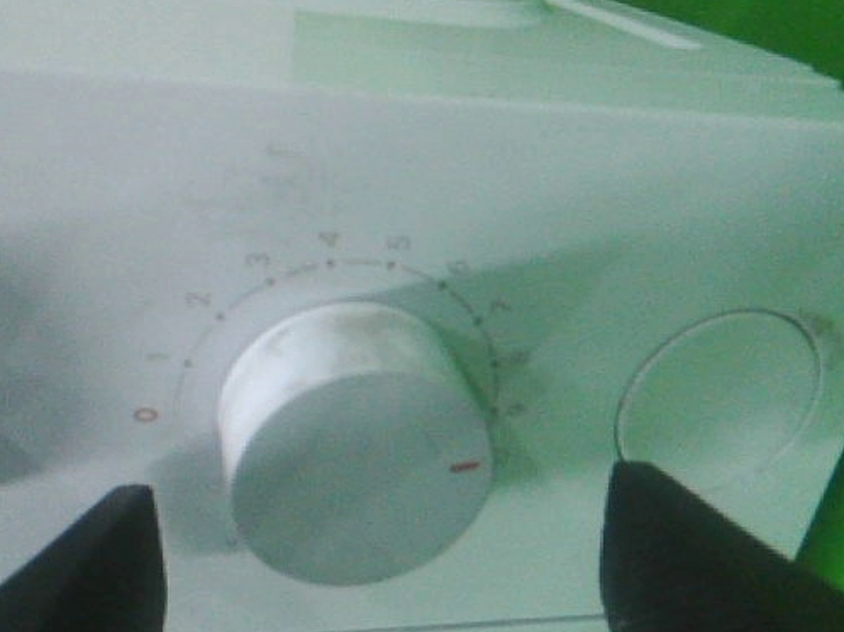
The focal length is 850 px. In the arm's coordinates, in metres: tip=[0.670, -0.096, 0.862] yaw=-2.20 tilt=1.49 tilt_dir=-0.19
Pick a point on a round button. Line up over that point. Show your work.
Round button: pixel (716, 399)
Going straight down, the gripper lands at: (362, 535)
Offset right in the image ~ 0.014 m
Offset up in the image ~ 0.023 m
Image right, in the arm's axes = (cos(yaw), sin(yaw)) = (cos(-2.20), sin(-2.20)) = (-0.589, -0.808)
Image up, in the arm's axes = (-sin(yaw), cos(yaw)) = (0.808, -0.589)
Move = offset right * image right + offset up * image up = 0.014 * (-0.589, -0.808) + 0.023 * (0.808, -0.589) = (0.010, -0.025) m
Goal = tip + move = (0.670, -0.096) + (0.010, -0.025) = (0.680, -0.121) m
Distance to move = sqrt(0.010**2 + (-0.025)**2) = 0.027 m
Lined up to begin with (within 0.02 m)? 0.027 >= 0.02, so no
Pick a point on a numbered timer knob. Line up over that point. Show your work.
Numbered timer knob: pixel (353, 437)
Going straight down, the gripper lands at: (362, 535)
Offset right in the image ~ 0.019 m
Offset up in the image ~ 0.003 m
Image right, in the arm's axes = (cos(yaw), sin(yaw)) = (cos(-2.20), sin(-2.20)) = (-0.589, -0.808)
Image up, in the arm's axes = (-sin(yaw), cos(yaw)) = (0.808, -0.589)
Move = offset right * image right + offset up * image up = 0.019 * (-0.589, -0.808) + 0.003 * (0.808, -0.589) = (-0.009, -0.017) m
Goal = tip + move = (0.670, -0.096) + (-0.009, -0.017) = (0.661, -0.113) m
Distance to move = sqrt((-0.009)**2 + (-0.017)**2) = 0.019 m
Lined up to begin with (within 0.02 m)? 0.019 < 0.02, so yes
